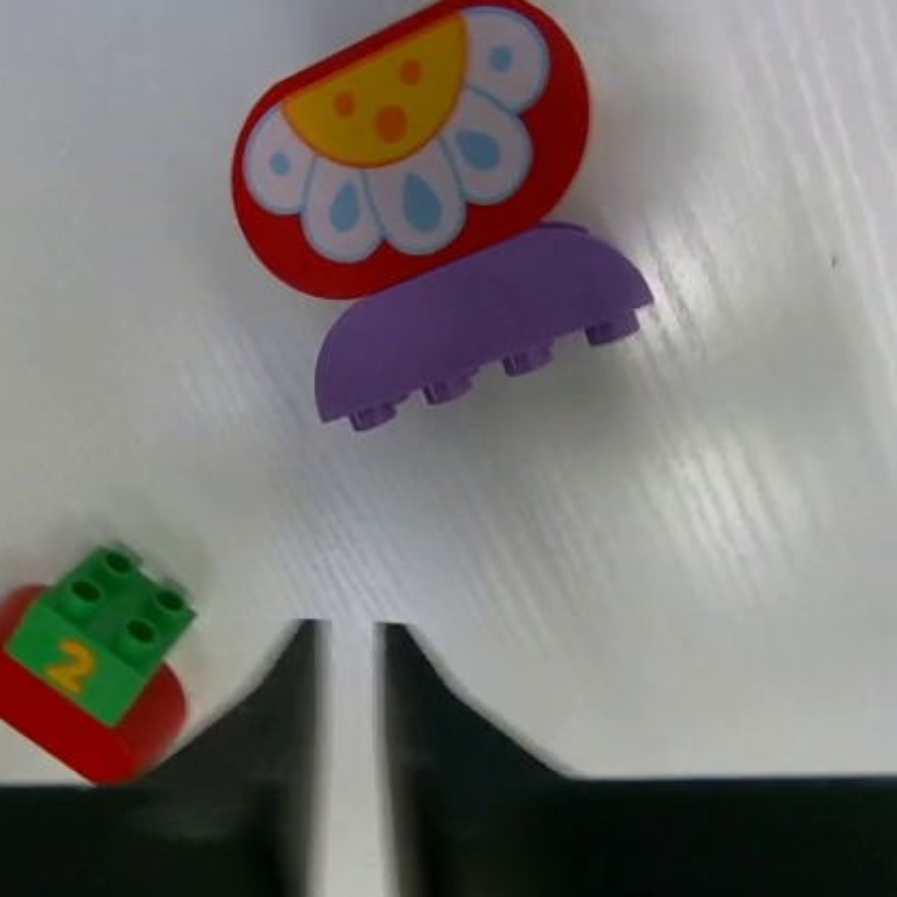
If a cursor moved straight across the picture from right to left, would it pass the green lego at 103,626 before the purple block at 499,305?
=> no
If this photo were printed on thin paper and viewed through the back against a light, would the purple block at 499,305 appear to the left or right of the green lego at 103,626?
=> left
